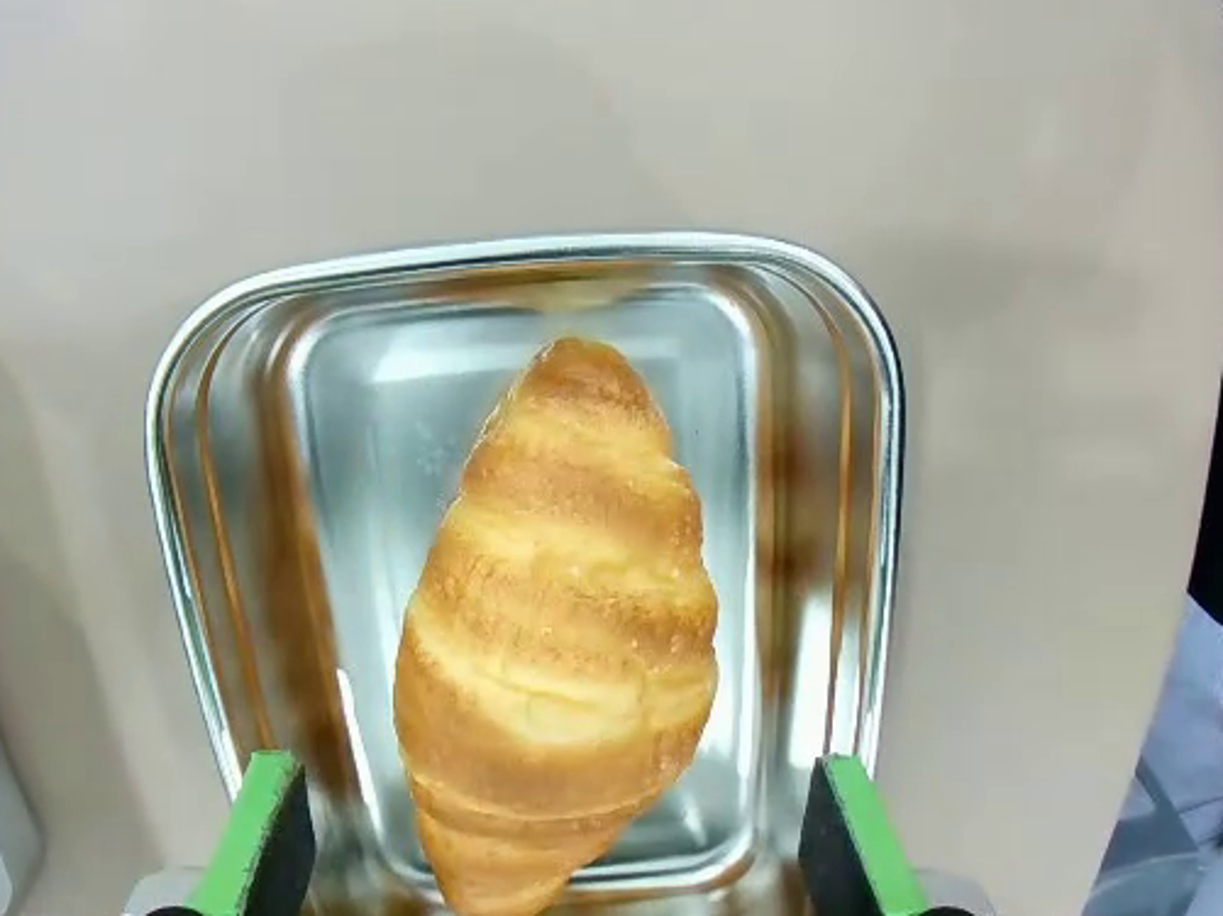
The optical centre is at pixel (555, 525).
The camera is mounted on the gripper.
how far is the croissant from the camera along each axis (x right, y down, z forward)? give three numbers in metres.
(0.001, 0.017, 0.158)

